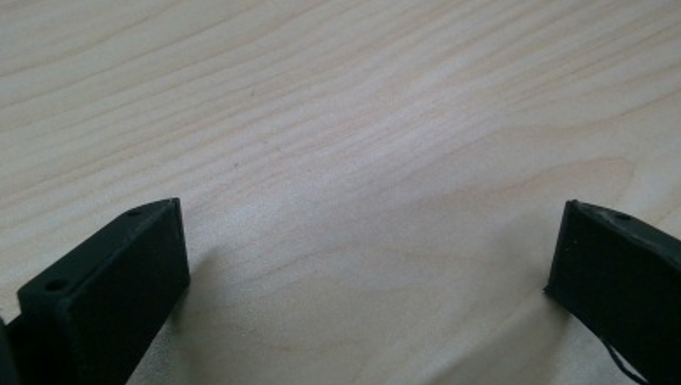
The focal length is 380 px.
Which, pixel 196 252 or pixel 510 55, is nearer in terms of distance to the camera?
pixel 196 252

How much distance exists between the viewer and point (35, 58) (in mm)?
131

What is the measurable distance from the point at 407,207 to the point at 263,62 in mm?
71

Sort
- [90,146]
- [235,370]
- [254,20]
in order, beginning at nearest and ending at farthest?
[235,370] → [90,146] → [254,20]

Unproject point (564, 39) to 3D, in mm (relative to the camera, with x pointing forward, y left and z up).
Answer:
(134, -79, 54)

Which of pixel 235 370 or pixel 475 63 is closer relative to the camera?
pixel 235 370

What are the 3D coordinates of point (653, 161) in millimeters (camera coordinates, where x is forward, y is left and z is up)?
(113, -92, 9)

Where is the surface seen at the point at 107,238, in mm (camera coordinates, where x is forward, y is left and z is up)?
(63, 40, -8)

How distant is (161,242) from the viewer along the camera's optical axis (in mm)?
73

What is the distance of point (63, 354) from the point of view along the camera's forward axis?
5.1cm

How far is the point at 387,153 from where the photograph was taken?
11.4 centimetres

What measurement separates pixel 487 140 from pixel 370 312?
0.206 feet

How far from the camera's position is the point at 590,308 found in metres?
0.075

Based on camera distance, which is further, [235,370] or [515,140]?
[515,140]

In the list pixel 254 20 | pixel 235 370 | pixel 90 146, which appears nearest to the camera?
pixel 235 370

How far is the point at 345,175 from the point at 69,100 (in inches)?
3.76

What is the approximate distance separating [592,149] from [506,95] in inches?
1.18

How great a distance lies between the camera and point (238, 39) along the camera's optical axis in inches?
5.30

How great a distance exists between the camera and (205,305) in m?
0.094

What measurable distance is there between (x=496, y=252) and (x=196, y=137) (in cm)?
9.3

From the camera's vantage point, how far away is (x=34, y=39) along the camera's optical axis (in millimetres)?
135

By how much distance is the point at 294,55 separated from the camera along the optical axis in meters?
0.131
